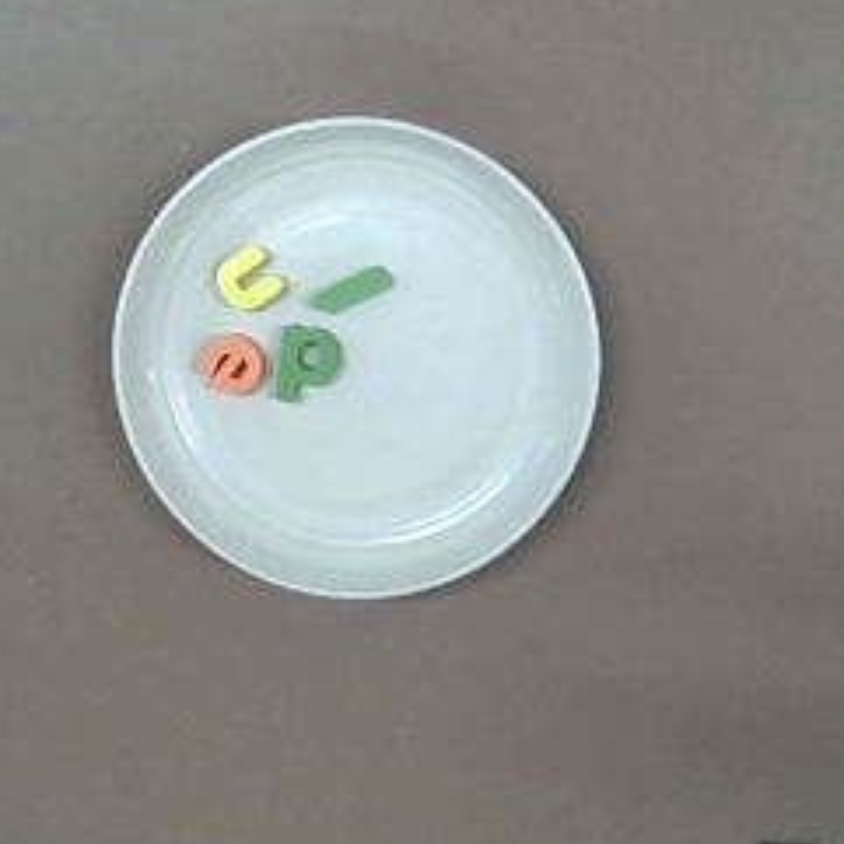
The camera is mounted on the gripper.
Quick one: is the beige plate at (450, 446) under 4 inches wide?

no

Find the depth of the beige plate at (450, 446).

58.0 centimeters

